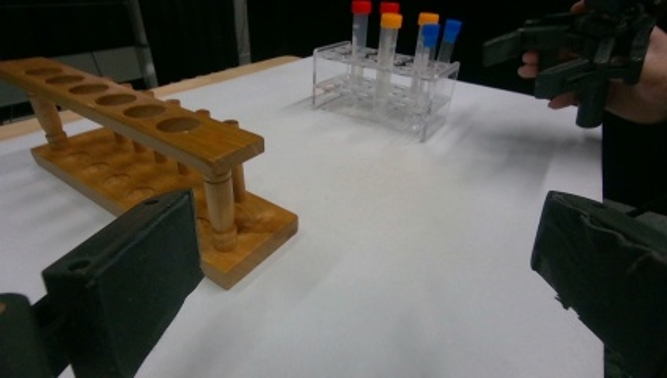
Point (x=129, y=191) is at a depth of 25 centimeters.
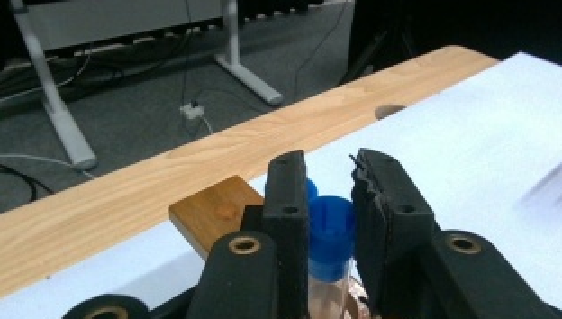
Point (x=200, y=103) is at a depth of 160 centimeters.
